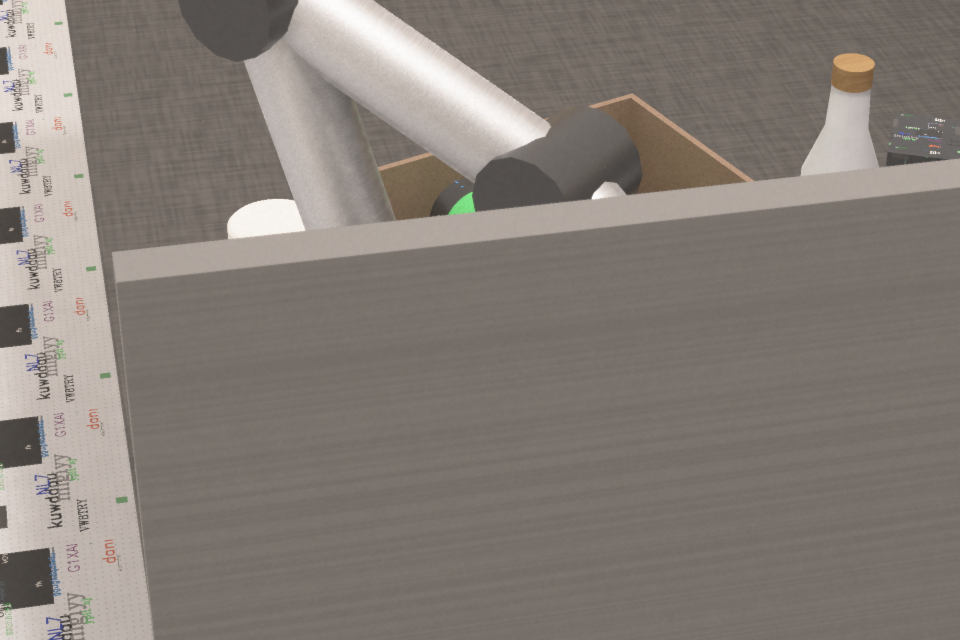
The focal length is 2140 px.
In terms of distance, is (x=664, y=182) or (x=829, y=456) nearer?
(x=829, y=456)

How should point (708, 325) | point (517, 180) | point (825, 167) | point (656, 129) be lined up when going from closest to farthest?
1. point (708, 325)
2. point (517, 180)
3. point (825, 167)
4. point (656, 129)

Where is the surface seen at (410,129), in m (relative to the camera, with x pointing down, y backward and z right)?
(-0.115, -1.296, -0.042)

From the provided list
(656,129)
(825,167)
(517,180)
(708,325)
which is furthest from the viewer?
(656,129)

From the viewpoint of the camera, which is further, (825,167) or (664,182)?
(664,182)

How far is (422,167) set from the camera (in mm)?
1671

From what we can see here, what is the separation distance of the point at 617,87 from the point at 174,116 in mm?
416

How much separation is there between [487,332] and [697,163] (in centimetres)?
93.8

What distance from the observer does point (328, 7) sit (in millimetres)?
1280

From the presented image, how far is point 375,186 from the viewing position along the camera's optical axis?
1341 millimetres

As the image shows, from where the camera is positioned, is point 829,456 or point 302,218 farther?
point 302,218

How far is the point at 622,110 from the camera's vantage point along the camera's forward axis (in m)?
1.753

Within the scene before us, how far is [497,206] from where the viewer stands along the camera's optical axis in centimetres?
129.6

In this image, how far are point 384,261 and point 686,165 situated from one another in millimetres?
981

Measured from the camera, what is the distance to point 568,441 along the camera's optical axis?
2.675 ft

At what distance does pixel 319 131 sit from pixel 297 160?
24 mm

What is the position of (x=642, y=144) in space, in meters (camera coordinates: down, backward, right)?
(-0.144, -1.756, 0.133)

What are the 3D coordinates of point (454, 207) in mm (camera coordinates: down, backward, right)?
(-86, -1635, -19)

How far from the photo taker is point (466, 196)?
1.636 m

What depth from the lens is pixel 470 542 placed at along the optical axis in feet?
2.731

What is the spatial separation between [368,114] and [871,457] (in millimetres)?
1175

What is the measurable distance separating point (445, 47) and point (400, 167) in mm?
454

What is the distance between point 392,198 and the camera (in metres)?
1.670
